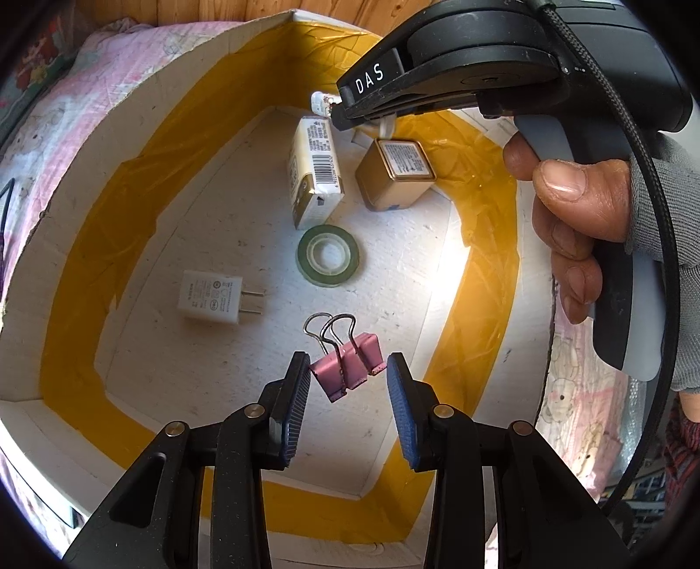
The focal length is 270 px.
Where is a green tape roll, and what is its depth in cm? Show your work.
Position in the image: (327, 251)
Endpoints: (296, 256), (359, 256)
Size in pixels = 359 - 296 = 63 px
Physical size: about 4.8 cm
Distance = focal length * physical size / size in pixels = 270 * 4.8 / 63 = 20.6 cm
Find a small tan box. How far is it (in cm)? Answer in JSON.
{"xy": [394, 172], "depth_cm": 18.7}
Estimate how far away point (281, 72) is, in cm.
17.6
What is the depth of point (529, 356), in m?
0.109
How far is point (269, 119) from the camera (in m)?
0.218
